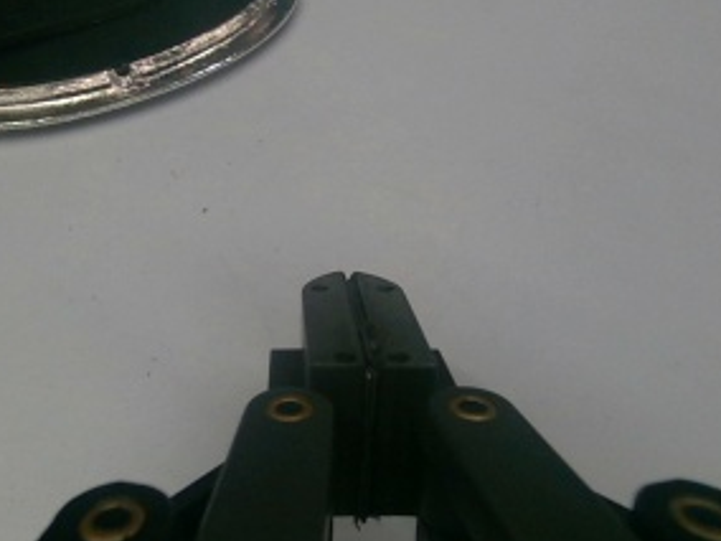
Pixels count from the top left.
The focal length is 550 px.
- depth at the spot at pixel (156, 473): 11.2 centimeters
- farther object (the spot at pixel (577, 458) | the spot at pixel (153, 252)): the spot at pixel (153, 252)
- distance from camera to the spot at pixel (52, 303): 13.4 centimeters
- deeper object, the spot at pixel (397, 163) vs the spot at pixel (635, 384): the spot at pixel (397, 163)
